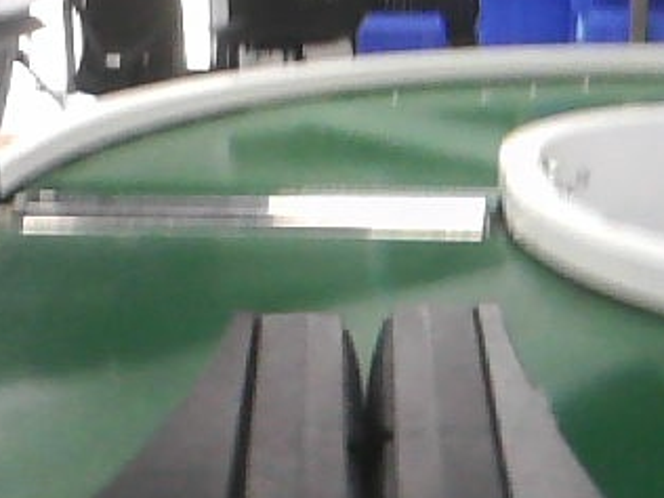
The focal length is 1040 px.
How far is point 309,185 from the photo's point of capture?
106.0 cm

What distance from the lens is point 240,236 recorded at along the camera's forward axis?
35.42 inches

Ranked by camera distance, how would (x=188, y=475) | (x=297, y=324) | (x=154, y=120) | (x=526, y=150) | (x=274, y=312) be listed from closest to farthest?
(x=188, y=475) → (x=297, y=324) → (x=274, y=312) → (x=526, y=150) → (x=154, y=120)

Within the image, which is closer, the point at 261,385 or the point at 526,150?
the point at 261,385

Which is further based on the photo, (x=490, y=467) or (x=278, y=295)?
(x=278, y=295)

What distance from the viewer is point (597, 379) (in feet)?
2.09

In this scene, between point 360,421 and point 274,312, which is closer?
point 360,421

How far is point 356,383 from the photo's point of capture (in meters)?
0.11

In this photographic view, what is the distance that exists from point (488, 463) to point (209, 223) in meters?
0.85

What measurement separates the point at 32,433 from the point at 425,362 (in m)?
0.52

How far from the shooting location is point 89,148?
1.20 metres

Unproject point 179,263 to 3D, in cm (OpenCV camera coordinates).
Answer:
(-12.1, 1.1, 84.1)

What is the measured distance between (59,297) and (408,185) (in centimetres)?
40.1

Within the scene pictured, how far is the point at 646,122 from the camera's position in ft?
3.90

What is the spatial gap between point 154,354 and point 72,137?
54.2 centimetres

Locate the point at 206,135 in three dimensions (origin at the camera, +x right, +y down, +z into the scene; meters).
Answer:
(-0.157, -0.142, 1.298)

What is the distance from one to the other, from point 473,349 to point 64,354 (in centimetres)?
60.8

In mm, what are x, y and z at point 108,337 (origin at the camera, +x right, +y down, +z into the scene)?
(-149, 58, 714)

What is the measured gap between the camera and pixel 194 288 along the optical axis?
791 mm

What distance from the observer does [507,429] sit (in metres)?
0.10

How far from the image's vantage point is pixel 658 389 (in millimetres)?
622

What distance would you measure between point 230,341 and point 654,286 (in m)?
0.66

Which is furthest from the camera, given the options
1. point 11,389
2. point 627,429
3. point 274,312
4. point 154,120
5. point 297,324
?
point 154,120
